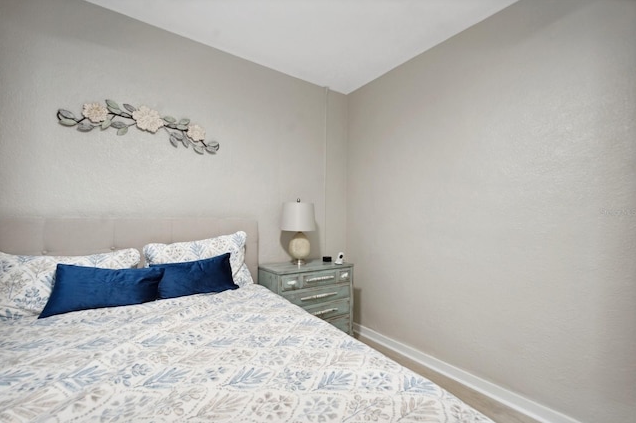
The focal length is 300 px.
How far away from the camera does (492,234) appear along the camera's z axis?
2045 millimetres

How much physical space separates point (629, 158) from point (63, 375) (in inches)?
99.3

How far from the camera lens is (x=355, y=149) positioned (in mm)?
3265

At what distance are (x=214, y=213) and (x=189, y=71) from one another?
3.77 feet

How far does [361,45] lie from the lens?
2495mm

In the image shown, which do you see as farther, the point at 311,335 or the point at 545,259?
the point at 545,259

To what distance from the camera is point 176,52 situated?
2342 mm

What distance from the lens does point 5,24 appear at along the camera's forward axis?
1755mm

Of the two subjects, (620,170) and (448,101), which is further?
(448,101)

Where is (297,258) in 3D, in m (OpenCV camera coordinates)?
(-0.19, 0.44, 2.79)

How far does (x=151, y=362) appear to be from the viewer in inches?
40.0

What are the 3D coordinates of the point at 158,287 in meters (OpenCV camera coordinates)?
(-0.94, 0.45, 1.77)

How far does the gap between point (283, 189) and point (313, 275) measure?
0.90 m

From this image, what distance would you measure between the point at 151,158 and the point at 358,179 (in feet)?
6.35

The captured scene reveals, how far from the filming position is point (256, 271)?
2638 mm

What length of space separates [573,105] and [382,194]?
1526mm

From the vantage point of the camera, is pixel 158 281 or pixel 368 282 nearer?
pixel 158 281

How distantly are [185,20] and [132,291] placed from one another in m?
1.93

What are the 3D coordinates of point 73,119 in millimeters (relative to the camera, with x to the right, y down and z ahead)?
(-1558, -586, 1918)

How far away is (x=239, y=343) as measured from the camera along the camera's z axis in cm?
119

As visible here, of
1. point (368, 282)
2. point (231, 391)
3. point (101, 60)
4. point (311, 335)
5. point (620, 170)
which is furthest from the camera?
point (368, 282)

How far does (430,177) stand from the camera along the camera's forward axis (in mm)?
2471

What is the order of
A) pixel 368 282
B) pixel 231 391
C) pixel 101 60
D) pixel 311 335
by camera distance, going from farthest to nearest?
1. pixel 368 282
2. pixel 101 60
3. pixel 311 335
4. pixel 231 391
